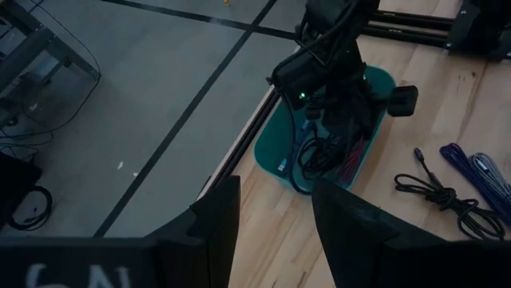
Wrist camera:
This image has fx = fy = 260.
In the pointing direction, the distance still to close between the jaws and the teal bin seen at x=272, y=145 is 42.0 cm.
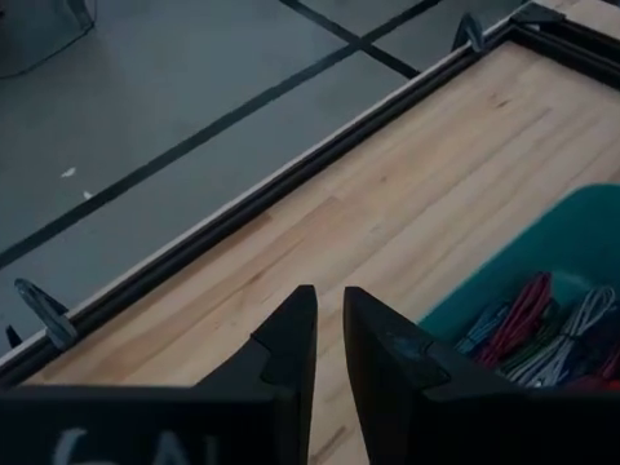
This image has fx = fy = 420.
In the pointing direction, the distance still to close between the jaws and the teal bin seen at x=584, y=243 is 28.7 cm.
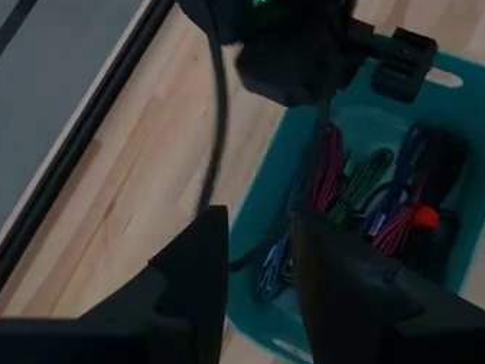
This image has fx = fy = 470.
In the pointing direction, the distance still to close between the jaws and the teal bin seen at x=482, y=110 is 28.8 cm.
